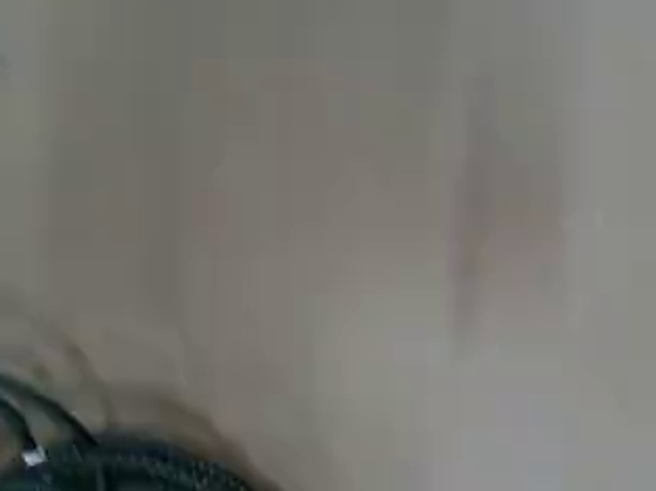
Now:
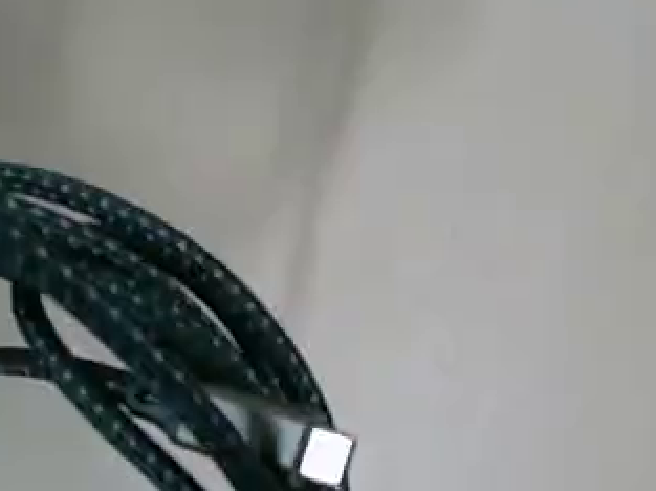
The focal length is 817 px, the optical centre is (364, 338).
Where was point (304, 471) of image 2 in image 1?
moved
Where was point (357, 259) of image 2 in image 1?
out of view
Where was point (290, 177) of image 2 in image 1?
out of view
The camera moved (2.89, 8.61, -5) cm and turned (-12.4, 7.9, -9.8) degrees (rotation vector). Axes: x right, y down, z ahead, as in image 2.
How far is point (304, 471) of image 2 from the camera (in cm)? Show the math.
Match in image 1: it moved, so can't triangulate
Estimated depth ≈ 12.3 cm
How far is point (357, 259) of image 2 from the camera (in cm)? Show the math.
Match in image 1: out of view, so can't triangulate
Estimated depth ≈ 33.8 cm
